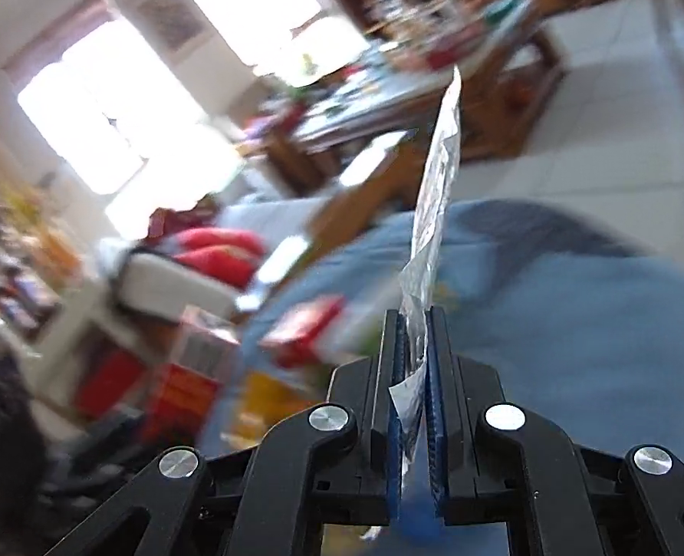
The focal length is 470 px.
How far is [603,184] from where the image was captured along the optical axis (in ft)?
4.700

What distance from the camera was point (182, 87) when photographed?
11.745 feet

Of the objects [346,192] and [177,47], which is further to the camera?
[177,47]

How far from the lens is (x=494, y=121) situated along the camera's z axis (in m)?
1.837

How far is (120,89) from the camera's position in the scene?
331.1 cm

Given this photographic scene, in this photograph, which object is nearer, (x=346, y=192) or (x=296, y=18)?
(x=346, y=192)

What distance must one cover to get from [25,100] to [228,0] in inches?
79.73

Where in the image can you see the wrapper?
[438,192]

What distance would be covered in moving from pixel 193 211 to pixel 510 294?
2.897m

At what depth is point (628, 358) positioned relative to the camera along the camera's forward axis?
0.249 metres

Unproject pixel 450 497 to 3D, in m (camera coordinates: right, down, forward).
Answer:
(0.016, 0.036, 0.070)

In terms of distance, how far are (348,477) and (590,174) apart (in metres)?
1.730

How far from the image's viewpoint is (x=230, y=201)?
3.730 meters

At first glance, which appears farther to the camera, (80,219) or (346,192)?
(80,219)

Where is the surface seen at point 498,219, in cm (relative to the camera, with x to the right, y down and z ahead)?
(14.9, -5.4, 43.1)

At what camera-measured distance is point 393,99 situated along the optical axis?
2.092 meters

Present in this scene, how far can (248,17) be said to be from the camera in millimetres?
3827

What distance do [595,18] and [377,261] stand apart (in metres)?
2.847
